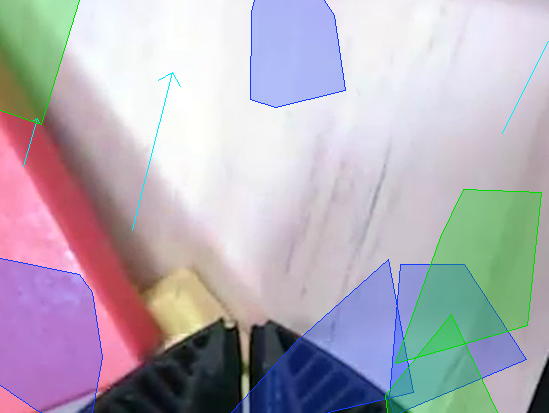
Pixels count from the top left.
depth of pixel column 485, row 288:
12.5 centimeters
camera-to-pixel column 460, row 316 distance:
12.8 centimeters
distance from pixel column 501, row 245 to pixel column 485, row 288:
0.8 centimeters
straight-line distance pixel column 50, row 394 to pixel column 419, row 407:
6.3 centimeters
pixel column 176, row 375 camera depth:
11.5 centimeters
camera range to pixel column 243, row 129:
12.0 centimeters
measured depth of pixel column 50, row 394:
13.0 centimeters
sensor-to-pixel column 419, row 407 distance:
13.5 centimeters
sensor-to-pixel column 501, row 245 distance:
12.2 centimeters
